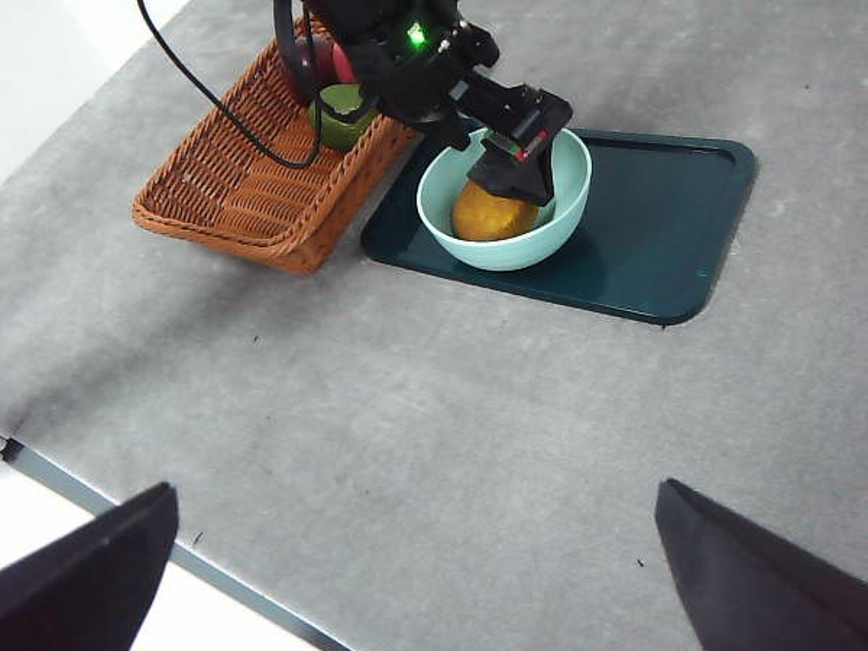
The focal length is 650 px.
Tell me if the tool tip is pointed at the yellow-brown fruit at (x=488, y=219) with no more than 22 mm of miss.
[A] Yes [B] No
B
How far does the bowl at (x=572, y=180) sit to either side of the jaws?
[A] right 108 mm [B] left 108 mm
A
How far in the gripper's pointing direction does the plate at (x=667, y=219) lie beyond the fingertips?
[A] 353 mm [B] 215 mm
A
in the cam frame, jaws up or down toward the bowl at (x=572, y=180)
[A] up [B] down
A
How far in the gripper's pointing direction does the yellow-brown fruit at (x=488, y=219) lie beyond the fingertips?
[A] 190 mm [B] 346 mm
B
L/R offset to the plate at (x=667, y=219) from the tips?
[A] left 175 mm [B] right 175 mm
B
